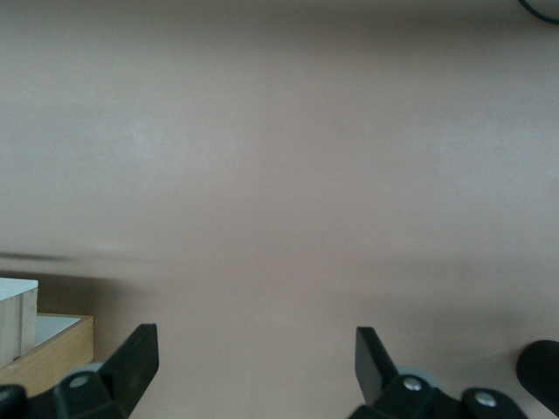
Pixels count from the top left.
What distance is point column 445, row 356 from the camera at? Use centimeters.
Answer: 55 cm
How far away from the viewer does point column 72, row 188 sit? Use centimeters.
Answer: 55 cm
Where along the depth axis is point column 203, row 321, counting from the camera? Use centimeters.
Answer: 56 cm
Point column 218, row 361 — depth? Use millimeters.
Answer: 565 mm
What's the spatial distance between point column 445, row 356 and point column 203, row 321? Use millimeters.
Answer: 405 mm
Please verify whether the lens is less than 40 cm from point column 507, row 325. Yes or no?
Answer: no
